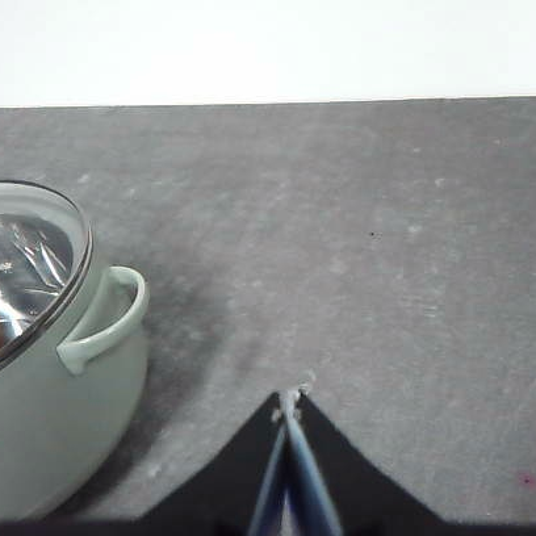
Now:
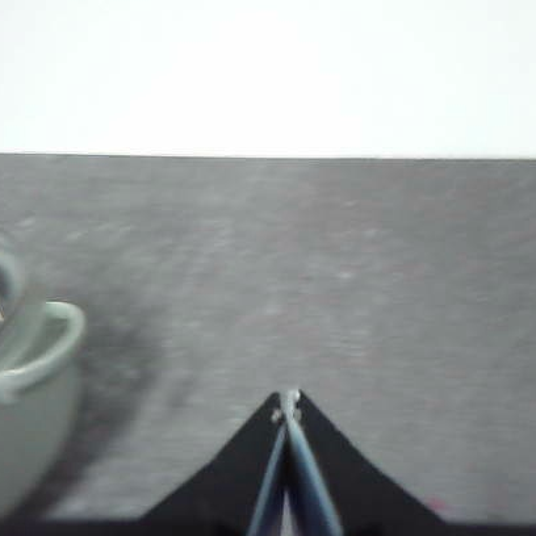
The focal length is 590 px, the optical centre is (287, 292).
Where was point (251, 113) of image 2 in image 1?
[308, 55]
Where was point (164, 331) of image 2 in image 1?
[226, 291]
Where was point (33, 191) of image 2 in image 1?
[87, 146]
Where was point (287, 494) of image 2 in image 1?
on the gripper
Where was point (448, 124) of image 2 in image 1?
[526, 58]
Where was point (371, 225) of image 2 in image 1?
[441, 173]
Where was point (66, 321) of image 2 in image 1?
[128, 287]
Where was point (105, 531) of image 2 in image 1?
on the gripper
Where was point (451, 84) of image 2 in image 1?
[530, 13]
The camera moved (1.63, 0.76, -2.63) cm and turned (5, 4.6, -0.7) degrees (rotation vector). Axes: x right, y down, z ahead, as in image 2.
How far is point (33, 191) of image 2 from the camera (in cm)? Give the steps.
In image 1: (87, 146)
Lens distortion: small
Without the rotation = (87, 146) rotated by (-5, -4.6, 0.7) degrees = (38, 193)
Shift in x = 38 - 33 = 5 px, too small to triangulate
Depth ~ 79.1 cm
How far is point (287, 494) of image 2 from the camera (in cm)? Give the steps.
In image 1: it moves with the camera, so can't triangulate
Depth ~ 12.1 cm
